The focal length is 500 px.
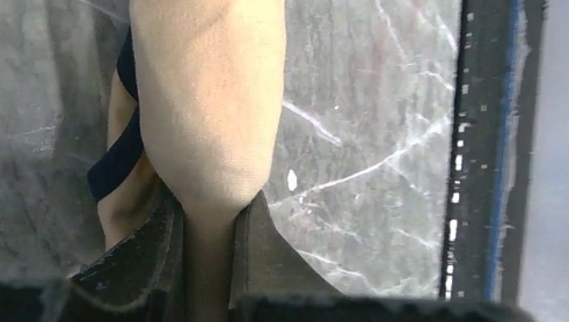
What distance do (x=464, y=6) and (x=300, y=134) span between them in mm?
149

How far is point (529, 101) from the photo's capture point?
365mm

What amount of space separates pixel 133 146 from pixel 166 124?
0.02m

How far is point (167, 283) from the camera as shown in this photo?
7.8 cm

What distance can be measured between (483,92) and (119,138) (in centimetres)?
25.2

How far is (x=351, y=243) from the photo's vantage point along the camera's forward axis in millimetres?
235

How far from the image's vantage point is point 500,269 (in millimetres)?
363

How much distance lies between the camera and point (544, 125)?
0.40m

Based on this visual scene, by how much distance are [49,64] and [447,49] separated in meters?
0.22

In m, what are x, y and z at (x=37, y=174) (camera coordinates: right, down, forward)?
(-0.064, 0.003, 0.124)

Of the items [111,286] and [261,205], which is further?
[261,205]

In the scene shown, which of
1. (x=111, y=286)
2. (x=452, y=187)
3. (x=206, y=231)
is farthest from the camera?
(x=452, y=187)

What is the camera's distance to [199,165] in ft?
0.38

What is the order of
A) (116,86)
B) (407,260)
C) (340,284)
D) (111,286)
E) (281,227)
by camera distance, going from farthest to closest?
(407,260), (340,284), (281,227), (116,86), (111,286)

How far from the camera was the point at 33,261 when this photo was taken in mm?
126

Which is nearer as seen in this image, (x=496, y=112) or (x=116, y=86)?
(x=116, y=86)

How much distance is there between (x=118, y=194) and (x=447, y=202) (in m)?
0.22

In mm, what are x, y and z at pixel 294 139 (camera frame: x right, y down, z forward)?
(4, -9, 196)

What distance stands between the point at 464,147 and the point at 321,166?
5.20 inches

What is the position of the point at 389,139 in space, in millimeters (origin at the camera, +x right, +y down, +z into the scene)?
(50, -11, 246)

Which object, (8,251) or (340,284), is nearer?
(8,251)

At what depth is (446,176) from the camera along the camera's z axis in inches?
11.73

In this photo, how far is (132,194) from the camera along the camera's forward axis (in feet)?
0.41
